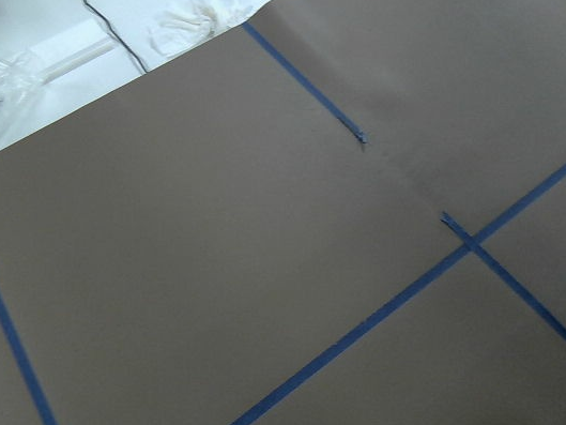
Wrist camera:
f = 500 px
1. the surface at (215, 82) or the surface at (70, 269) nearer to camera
The surface at (70, 269), it seems.
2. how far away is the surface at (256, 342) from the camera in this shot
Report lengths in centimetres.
About 44.8 centimeters from the camera.
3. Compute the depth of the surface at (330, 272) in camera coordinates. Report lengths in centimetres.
The camera is 47.9 centimeters from the surface at (330, 272).
